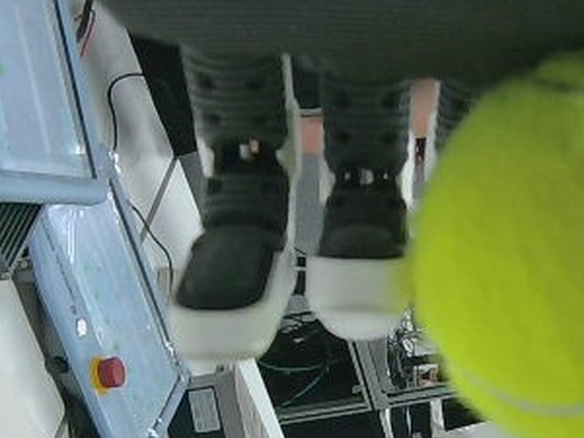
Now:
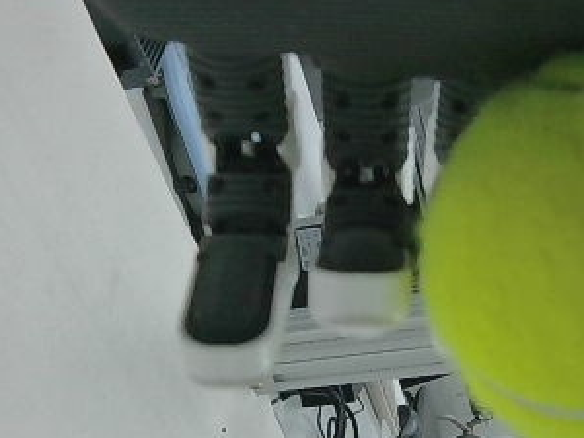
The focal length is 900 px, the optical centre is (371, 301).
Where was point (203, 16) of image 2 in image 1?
on the gripper
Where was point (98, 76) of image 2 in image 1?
out of view
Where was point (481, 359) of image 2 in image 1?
moved
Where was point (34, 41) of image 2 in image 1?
out of view
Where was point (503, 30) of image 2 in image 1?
on the gripper
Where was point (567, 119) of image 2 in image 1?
moved
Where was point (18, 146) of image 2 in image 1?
out of view
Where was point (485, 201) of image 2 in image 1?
moved
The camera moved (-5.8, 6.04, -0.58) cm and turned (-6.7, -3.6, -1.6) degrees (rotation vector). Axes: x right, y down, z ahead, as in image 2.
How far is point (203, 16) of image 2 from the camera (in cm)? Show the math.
Match in image 1: it moves with the camera, so can't triangulate
Depth ~ 9.5 cm
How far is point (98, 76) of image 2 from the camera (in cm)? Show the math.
Match in image 1: out of view, so can't triangulate
Depth ~ 54.5 cm
